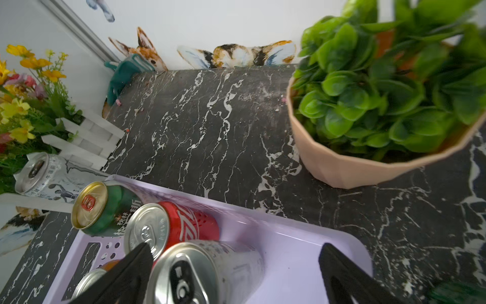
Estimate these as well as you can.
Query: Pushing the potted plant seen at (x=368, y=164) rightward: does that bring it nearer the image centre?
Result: No.
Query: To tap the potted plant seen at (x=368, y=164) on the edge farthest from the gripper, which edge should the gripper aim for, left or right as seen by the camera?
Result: Right.
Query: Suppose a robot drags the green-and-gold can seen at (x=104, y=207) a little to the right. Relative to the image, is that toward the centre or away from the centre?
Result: Toward the centre.
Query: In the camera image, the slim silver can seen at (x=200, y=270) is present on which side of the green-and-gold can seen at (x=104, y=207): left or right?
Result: Right.
